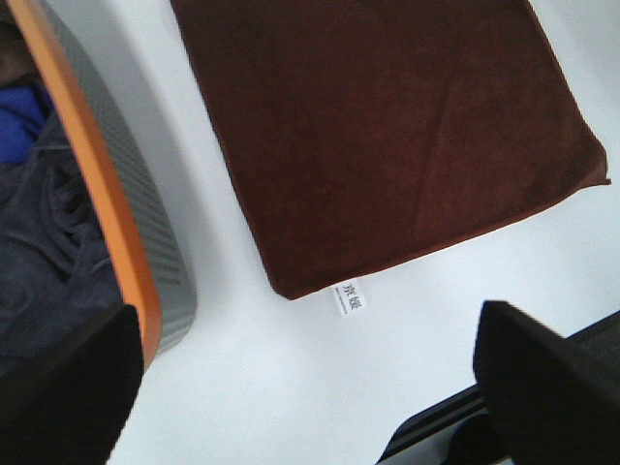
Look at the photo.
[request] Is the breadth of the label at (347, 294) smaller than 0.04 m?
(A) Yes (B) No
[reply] A
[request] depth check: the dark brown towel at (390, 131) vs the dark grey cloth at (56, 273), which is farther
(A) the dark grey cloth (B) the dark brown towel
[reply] B
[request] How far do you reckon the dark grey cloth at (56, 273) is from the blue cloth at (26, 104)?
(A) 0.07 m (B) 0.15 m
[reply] B
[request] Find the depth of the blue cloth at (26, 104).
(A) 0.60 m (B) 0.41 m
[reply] B
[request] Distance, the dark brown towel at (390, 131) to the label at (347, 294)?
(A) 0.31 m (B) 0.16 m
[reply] B
